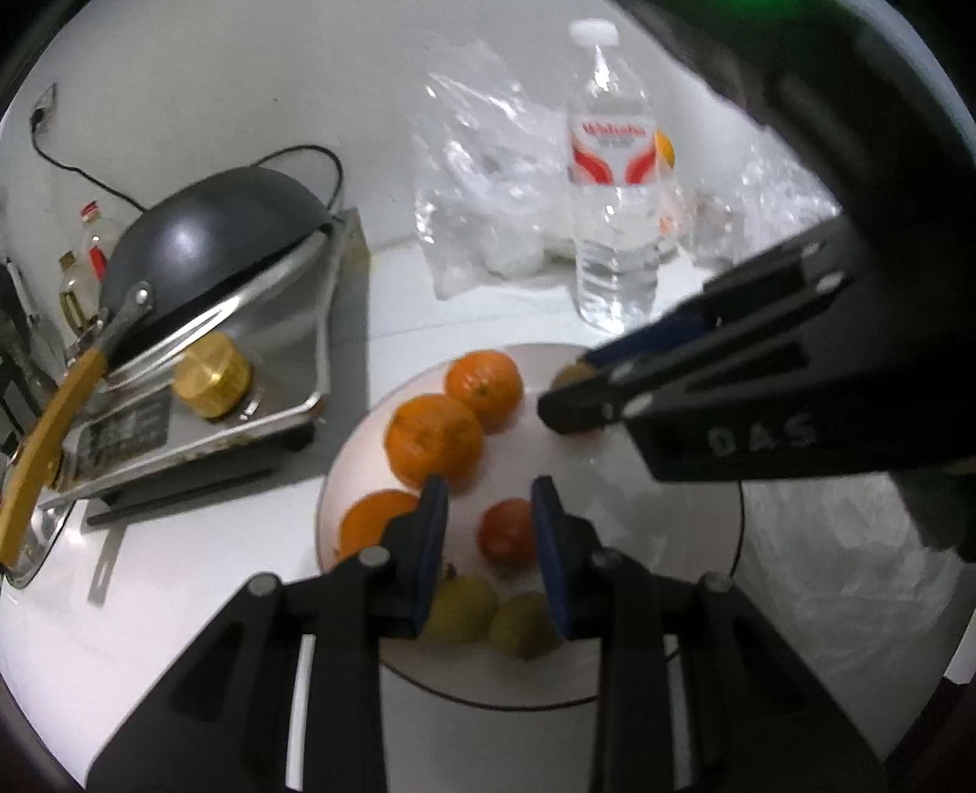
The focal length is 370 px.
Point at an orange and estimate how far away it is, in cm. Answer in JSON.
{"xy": [435, 433], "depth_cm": 15.1}
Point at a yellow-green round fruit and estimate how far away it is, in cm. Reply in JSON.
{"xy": [523, 631], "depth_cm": 10.0}
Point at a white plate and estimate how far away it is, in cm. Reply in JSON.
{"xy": [682, 529], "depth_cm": 13.0}
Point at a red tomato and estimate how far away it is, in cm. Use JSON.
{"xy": [506, 535], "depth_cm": 12.3}
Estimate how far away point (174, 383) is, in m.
0.131
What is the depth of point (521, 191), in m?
0.257
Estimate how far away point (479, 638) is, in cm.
10.5
